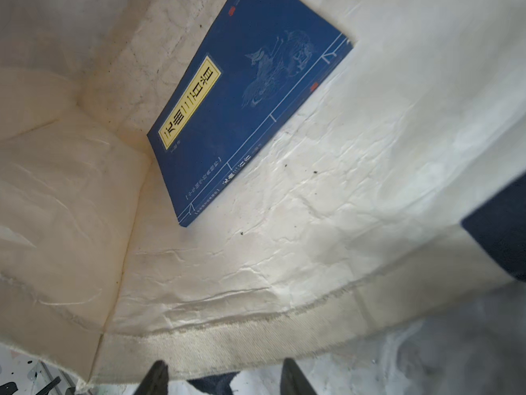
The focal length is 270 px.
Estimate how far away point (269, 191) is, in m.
0.183
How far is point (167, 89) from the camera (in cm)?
25.7
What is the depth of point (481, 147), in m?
0.101
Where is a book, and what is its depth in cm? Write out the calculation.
Location: (244, 106)
Edges: (159, 167), (304, 4)
Size in pixels = √((304 - 159)² + (167 - 4)²) = 218 px
Actual size ≈ 16.8 cm
Distance from the camera = focal length · actual size / size in pixels = 270 · 16.8 / 218 = 20.8 cm
